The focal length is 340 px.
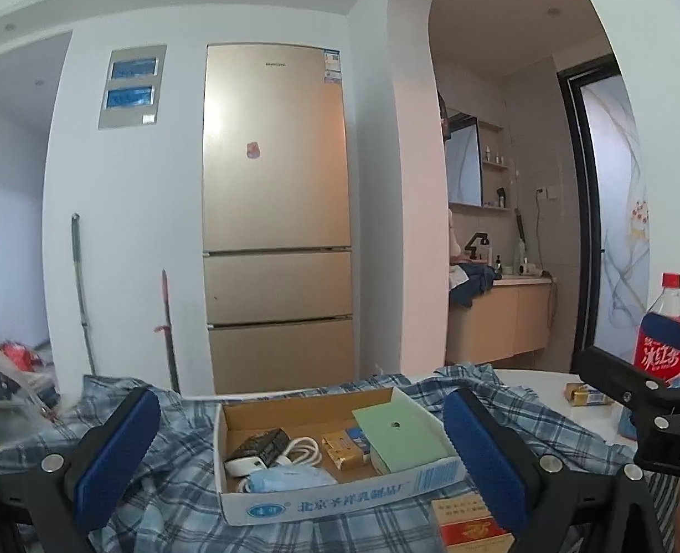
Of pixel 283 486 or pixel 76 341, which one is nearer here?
pixel 283 486

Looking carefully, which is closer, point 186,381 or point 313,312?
point 313,312

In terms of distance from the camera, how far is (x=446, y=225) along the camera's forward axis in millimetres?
1455

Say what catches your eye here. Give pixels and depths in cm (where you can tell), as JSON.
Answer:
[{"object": "white cable", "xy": [299, 451]}, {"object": "soft blue face mask", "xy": [283, 479], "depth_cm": 25.0}, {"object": "green flat card", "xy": [400, 441], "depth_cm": 31.3}, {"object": "white tabletop", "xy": [541, 388]}]

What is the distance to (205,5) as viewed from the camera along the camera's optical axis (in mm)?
1412

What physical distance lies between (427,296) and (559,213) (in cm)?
120.1

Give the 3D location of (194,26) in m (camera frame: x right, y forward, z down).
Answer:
(-0.765, 1.409, -1.431)

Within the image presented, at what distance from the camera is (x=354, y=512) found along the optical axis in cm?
25.0

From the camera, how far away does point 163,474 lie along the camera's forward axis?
0.886 feet

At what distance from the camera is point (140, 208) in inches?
55.82

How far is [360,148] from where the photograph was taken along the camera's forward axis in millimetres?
1728

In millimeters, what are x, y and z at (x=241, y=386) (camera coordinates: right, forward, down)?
(-348, 1133, 392)

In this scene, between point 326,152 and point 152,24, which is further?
point 152,24

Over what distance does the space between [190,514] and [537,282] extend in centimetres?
188.5

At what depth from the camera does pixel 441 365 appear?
150.5 cm

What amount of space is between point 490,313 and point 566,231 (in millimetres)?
867

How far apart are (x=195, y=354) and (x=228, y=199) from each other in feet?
2.848

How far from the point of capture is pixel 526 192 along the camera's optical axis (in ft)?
6.769
